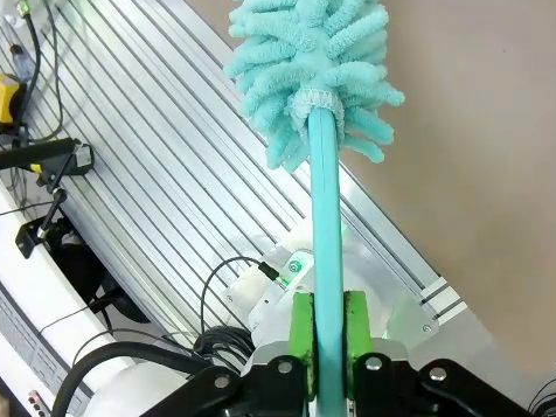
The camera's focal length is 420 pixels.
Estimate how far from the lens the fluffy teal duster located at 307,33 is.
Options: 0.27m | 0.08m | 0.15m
0.15m

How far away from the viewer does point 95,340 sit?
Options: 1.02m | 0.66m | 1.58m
0.66m

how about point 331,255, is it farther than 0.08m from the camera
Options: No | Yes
Yes

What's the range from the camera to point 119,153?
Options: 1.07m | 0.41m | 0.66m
0.66m

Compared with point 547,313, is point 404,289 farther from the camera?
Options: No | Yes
Yes

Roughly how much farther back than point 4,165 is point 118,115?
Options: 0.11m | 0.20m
0.20m

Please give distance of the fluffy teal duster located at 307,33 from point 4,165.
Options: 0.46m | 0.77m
0.46m

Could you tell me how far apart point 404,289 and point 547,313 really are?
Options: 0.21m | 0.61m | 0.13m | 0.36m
0.21m

